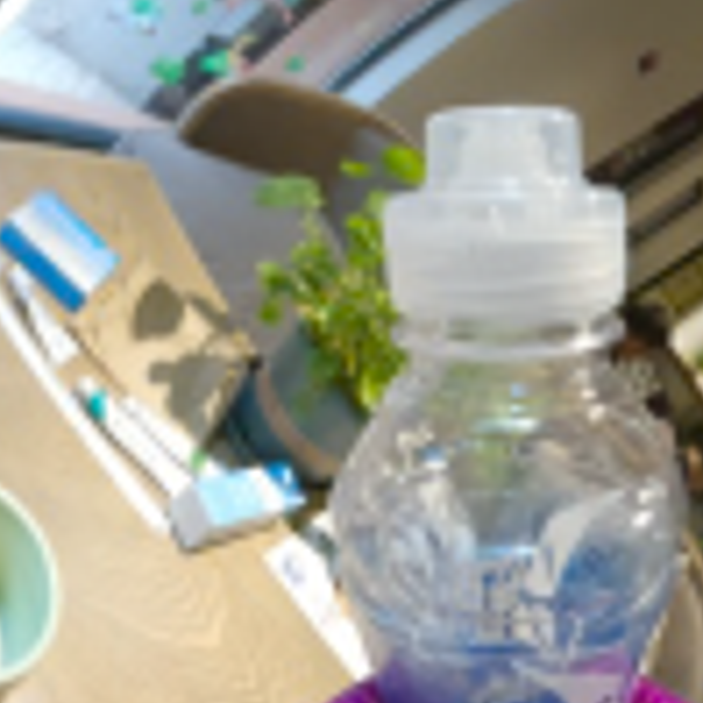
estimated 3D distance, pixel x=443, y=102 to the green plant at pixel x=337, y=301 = 1.712 m.
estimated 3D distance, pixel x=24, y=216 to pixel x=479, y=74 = 1.780 m.
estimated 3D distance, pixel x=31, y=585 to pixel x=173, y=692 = 0.133 m.
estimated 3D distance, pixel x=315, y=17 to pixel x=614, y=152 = 2.435 m.
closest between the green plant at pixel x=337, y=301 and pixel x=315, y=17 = The green plant at pixel x=337, y=301.
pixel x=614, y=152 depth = 3.285 m.
